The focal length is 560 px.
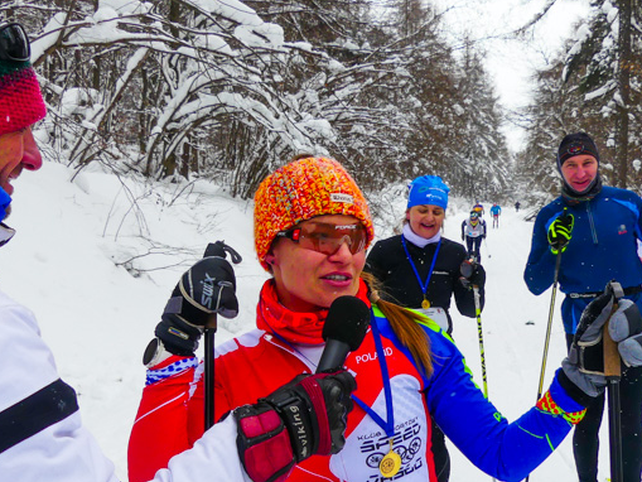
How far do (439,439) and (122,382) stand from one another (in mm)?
3044

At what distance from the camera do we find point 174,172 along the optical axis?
1122 cm

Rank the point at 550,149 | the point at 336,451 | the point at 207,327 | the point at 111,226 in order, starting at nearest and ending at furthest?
1. the point at 336,451
2. the point at 207,327
3. the point at 111,226
4. the point at 550,149

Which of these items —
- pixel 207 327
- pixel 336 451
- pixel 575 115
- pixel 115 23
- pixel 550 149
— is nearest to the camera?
pixel 336 451

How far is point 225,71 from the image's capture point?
21.4ft

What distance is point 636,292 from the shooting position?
10.8ft

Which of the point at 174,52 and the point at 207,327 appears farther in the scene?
the point at 174,52

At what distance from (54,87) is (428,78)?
9518 mm

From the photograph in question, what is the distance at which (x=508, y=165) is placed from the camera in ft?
207

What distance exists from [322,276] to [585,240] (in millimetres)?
2469

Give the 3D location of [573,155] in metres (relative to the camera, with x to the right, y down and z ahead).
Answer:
(1.59, -0.53, 3.46)

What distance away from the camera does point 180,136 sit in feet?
30.5

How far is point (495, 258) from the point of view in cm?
1937

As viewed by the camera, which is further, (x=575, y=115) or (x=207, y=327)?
(x=575, y=115)

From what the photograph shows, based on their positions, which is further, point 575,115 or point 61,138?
point 575,115

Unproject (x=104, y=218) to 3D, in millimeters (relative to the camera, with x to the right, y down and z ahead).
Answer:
(-2731, -266, 7189)

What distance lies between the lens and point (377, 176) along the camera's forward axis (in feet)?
45.2

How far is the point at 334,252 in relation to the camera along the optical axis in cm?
164

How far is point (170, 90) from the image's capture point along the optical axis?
399 inches

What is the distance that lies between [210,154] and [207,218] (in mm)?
7660

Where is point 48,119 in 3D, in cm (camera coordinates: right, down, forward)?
(-313, -139, 665)

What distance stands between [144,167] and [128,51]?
211 centimetres

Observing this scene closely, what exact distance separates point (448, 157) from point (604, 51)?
24.3 ft
